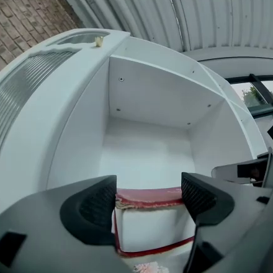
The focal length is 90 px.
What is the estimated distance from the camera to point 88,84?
12.5 centimetres

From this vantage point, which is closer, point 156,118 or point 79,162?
point 79,162

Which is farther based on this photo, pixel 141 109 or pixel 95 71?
pixel 141 109

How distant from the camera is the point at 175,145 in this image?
0.401 metres

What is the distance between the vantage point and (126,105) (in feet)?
1.070

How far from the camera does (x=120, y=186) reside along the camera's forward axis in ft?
0.998

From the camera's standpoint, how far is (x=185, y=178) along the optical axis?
78 millimetres

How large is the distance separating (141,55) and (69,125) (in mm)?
517

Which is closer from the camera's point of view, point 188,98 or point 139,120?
point 188,98

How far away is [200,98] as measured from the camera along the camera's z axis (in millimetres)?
259

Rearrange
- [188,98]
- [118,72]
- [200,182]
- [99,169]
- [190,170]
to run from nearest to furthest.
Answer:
[200,182] → [118,72] → [188,98] → [99,169] → [190,170]

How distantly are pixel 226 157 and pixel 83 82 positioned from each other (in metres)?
0.411

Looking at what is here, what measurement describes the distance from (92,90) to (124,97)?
0.154 metres

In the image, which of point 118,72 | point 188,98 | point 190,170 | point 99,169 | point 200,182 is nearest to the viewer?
point 200,182

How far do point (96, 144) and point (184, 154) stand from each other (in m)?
0.357

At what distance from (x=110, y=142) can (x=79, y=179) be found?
8.36 inches

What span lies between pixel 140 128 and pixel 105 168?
212mm

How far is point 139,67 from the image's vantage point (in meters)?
0.196

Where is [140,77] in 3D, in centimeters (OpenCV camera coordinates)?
(0.7, -15.6, 22.3)

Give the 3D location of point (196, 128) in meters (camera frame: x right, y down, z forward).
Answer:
(0.282, -0.037, 0.388)

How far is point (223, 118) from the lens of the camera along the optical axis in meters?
0.244

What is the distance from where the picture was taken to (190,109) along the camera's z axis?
312mm

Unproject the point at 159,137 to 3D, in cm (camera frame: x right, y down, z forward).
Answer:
(10.2, 0.5, 40.3)
